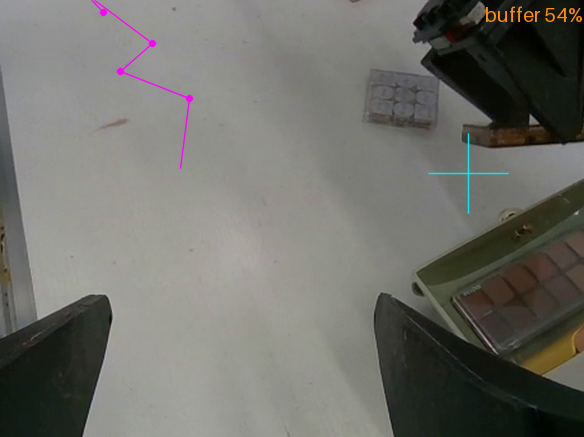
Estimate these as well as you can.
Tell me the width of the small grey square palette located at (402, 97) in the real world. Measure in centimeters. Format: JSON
{"answer_cm": 7.1}
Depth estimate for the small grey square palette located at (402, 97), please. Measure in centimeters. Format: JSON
{"answer_cm": 49.1}
